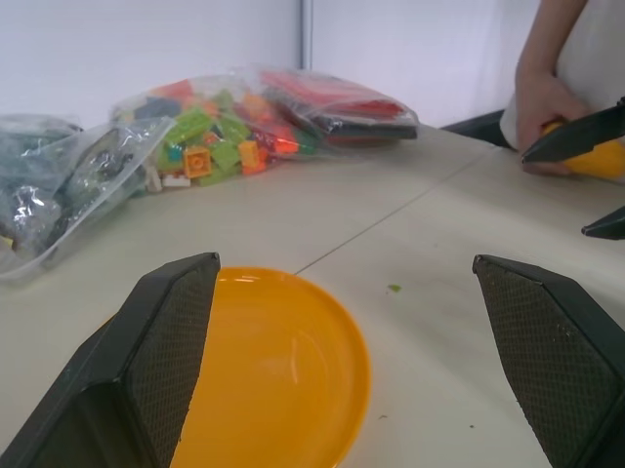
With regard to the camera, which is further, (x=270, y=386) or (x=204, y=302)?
(x=270, y=386)

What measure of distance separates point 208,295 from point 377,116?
0.558m

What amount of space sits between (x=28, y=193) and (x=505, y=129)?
741 millimetres

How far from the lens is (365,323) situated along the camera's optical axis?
13.08 inches

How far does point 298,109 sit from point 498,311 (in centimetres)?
53.3

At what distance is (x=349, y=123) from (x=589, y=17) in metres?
0.385

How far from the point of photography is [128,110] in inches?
22.32

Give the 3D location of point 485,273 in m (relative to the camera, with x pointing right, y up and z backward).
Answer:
(0.044, -0.010, -0.099)

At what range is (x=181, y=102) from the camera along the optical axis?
59.1cm

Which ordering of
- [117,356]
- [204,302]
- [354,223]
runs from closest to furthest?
1. [117,356]
2. [204,302]
3. [354,223]

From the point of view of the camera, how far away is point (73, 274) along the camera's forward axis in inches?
15.04

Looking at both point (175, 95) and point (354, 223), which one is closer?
point (354, 223)

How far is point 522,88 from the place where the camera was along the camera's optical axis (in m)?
0.622

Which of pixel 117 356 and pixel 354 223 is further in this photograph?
pixel 354 223

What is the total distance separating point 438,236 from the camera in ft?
1.478

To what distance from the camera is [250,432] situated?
0.811 ft

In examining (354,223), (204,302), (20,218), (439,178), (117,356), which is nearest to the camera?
(117,356)

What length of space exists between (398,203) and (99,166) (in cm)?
35.8

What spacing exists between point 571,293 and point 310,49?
103.0cm

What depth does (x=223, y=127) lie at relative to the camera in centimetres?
53.3

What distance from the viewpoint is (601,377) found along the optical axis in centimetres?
6.0

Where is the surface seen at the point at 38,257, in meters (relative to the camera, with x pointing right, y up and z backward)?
(-0.266, -0.023, -0.366)

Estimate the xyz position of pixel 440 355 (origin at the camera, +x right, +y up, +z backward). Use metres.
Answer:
(0.099, -0.096, -0.303)
